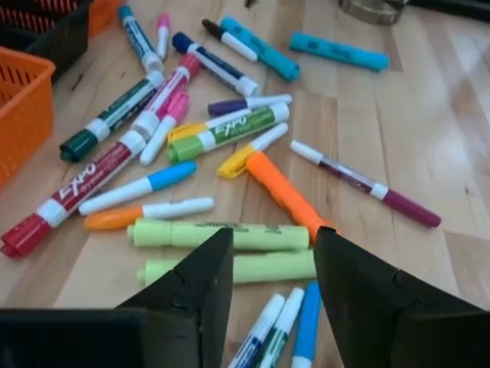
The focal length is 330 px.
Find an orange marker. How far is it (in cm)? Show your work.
Position in the image: (113, 219)
Opposite edges: (84, 224), (213, 202)
Span in pixels = sqrt((213 - 84)**2 + (224 - 202)**2) = 131 px
Actual span ~ 8.8 cm
Distance = focal length * actual span / span in pixels = 330 * 8.8 / 131 = 22.2 cm
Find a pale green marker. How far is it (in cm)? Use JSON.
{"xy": [188, 147], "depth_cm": 26.2}
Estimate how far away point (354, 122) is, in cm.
33.4
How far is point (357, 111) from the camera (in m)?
0.345
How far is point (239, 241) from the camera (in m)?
0.219
